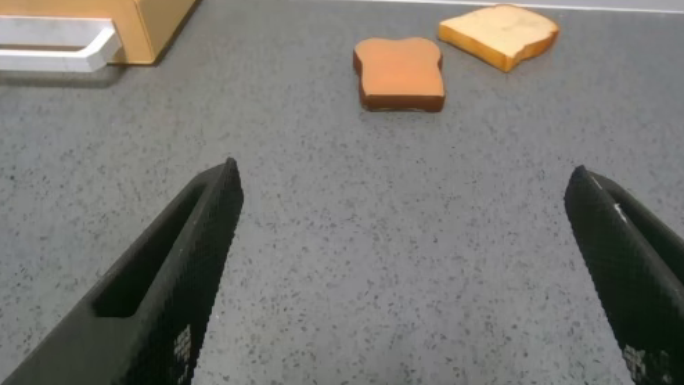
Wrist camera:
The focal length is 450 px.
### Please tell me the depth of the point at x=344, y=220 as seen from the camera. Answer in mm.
approximately 342 millimeters

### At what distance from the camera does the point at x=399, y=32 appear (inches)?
approximately 22.4 inches

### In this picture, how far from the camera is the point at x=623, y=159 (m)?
approximately 0.390 meters

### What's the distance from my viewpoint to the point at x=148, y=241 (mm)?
approximately 91 millimeters

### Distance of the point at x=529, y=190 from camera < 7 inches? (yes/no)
no

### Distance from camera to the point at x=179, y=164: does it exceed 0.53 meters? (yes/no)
no

